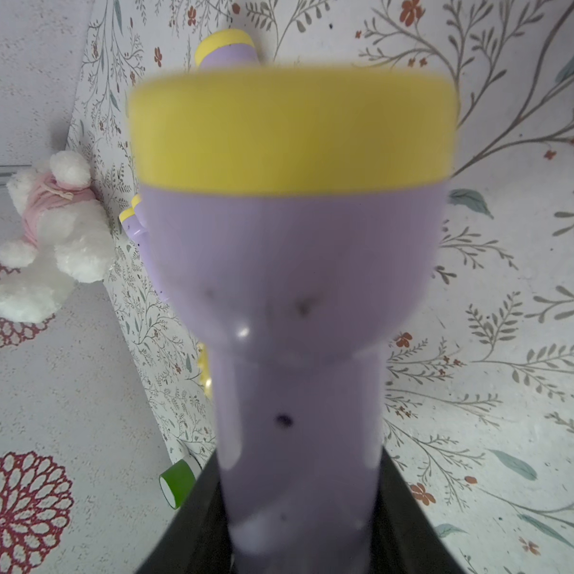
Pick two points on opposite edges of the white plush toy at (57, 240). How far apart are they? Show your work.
Physical size ~ 25.1 cm
Edge pixels: (44, 319), (72, 151)
Apparent size = sqrt((72 - 44)**2 + (319 - 151)**2) = 170 px
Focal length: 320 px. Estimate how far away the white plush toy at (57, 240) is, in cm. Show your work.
Depth = focal length * physical size / apparent size = 320 * 25.1 / 170 = 47.2 cm
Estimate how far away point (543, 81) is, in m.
0.14
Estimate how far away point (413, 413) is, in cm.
23.9
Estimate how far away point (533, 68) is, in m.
0.14
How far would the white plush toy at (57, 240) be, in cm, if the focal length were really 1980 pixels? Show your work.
Depth = focal length * physical size / apparent size = 1980 * 25.1 / 170 = 292.3 cm
